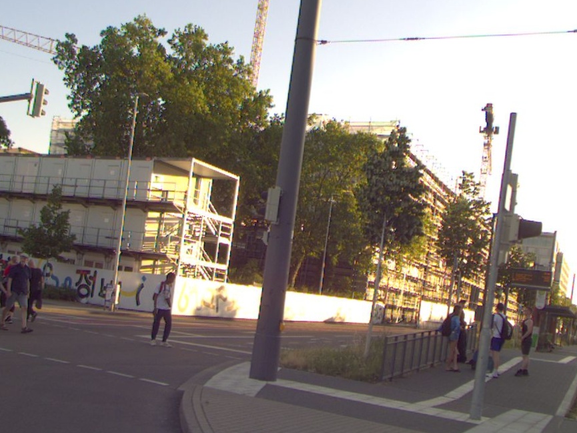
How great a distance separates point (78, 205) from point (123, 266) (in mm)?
5272

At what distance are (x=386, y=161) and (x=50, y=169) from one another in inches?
1319

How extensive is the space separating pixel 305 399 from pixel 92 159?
44.3 metres

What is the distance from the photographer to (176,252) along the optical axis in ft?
137

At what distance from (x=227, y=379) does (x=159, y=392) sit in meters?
2.44

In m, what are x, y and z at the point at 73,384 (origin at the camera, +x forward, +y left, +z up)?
(8.66, 2.90, -2.17)

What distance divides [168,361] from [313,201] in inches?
1937

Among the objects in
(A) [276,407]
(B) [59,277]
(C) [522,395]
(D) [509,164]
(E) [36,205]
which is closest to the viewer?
(A) [276,407]

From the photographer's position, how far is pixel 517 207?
10429mm

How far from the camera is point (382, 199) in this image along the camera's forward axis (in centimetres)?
1526

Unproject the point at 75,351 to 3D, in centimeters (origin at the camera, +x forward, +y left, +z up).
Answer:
(1285, 425, -259)

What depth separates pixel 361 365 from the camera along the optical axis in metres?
14.7

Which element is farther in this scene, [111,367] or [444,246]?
[444,246]

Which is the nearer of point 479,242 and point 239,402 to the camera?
point 239,402

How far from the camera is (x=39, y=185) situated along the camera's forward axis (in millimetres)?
44150

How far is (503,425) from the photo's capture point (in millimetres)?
9620

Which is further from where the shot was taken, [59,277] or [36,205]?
[36,205]

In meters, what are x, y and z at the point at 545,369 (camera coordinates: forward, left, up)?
(18.80, -7.48, -4.30)

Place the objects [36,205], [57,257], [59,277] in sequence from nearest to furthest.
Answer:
[57,257], [59,277], [36,205]

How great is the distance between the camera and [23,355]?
1129 centimetres

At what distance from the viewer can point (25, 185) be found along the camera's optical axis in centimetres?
4477

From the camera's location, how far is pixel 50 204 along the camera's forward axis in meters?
38.1

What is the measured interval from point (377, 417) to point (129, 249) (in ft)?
106
